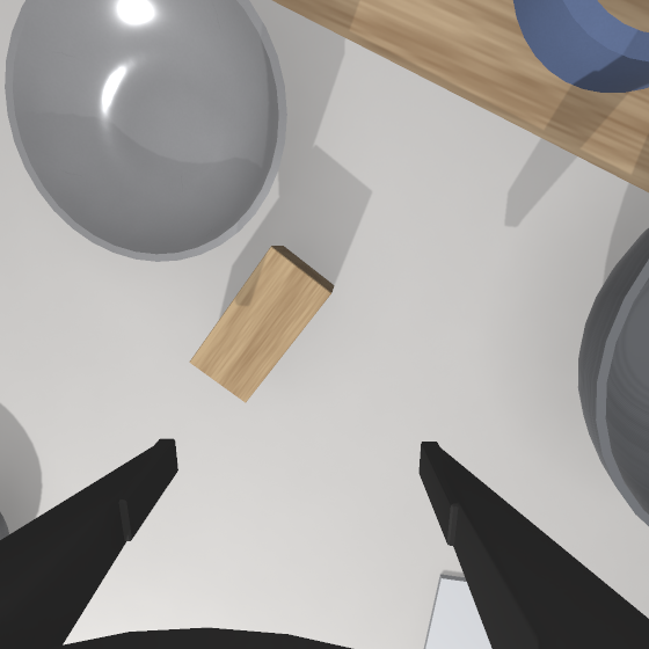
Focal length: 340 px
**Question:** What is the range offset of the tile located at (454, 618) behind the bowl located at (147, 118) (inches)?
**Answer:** About 2.1 inches.

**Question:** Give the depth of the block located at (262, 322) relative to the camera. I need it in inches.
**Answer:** About 5.6 inches.

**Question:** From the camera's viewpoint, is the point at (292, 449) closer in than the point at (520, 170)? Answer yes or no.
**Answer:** No.

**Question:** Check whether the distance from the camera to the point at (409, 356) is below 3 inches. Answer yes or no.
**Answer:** No.

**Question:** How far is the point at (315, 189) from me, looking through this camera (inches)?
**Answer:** About 6.0 inches.

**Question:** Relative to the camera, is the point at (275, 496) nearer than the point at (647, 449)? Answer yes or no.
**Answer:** No.

